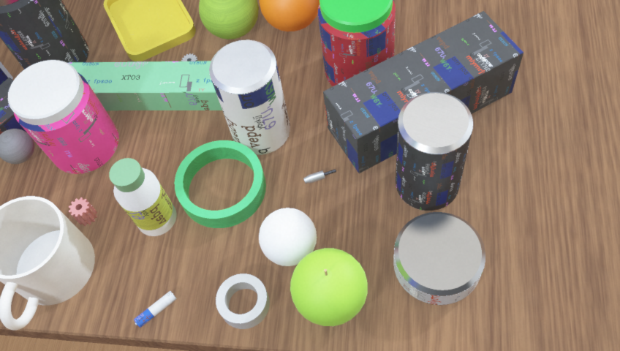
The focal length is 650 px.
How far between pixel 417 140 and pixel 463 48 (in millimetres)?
163

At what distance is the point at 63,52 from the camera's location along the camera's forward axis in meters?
0.765

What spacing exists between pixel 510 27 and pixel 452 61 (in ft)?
0.497

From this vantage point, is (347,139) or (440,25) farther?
(440,25)

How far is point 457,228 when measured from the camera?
0.619 m

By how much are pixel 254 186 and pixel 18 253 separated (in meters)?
0.256

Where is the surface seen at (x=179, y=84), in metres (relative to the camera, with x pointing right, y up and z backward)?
(-0.147, 0.103, -0.735)

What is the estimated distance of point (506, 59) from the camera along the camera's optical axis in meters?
0.666

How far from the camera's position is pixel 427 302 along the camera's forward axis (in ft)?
2.021

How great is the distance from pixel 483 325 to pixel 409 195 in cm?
14.2

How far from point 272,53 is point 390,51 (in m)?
0.141

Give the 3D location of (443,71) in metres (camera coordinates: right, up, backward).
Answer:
(0.137, 0.107, -0.667)

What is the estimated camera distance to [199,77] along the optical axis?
737mm

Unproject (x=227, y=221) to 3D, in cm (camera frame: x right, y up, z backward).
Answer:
(-8.5, -4.8, -67.1)

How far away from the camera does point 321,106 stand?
746 millimetres

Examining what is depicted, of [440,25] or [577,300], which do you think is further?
[440,25]

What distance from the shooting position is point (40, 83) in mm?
655

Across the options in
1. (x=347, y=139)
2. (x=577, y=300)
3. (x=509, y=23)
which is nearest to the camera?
(x=577, y=300)

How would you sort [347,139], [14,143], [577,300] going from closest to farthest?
[577,300], [347,139], [14,143]

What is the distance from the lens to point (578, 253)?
0.632 metres

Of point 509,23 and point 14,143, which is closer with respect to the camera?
point 14,143

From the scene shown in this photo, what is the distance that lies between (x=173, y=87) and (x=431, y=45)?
0.944 feet

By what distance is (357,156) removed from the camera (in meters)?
0.666
